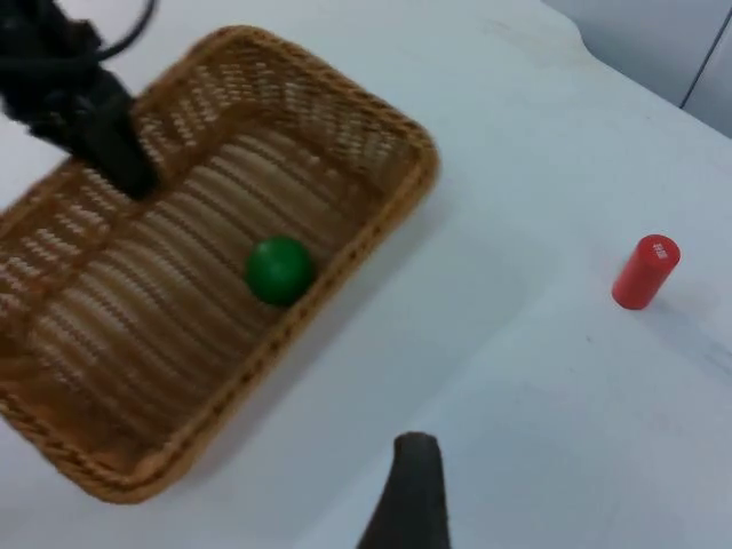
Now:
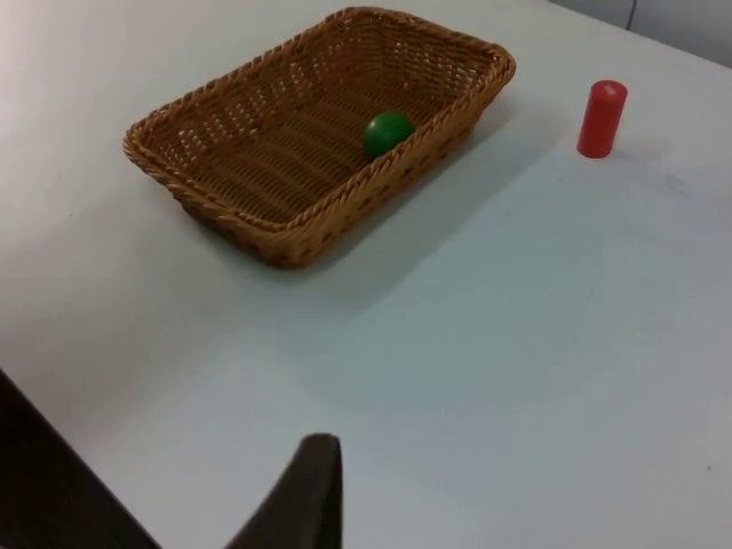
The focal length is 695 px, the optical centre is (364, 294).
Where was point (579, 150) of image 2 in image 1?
[611, 296]
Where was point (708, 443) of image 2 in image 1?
out of view
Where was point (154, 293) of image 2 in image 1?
hidden
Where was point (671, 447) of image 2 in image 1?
out of view
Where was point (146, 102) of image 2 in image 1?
hidden
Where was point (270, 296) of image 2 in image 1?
[248, 491]
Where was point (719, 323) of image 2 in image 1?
out of view
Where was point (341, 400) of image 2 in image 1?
out of view
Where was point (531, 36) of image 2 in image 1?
[572, 110]
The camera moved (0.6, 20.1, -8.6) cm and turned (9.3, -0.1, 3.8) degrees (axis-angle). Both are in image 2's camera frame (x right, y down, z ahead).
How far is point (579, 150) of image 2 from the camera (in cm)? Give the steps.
In image 1: (611, 296)
Lens distortion: small
Corrected for the turn = (611, 296) rotated by (-9.3, 0.1, -3.8) degrees = (619, 393)
Shift in y = 393 - 150 = 243 px
Pixels from centre = 393 - 294 = 99 px
Depth = (focal length × move down - pixels from centre × move ahead) / shift = (695 × 20.1 - 99 × (-8.6)) / 243 = (13969.5 - (-851.4)) / 243 = 14820.9 / 243 = 61.0 cm
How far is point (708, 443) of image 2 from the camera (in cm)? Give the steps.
In image 1: out of view, so can't triangulate
Depth by eye ≈ 42.4 cm
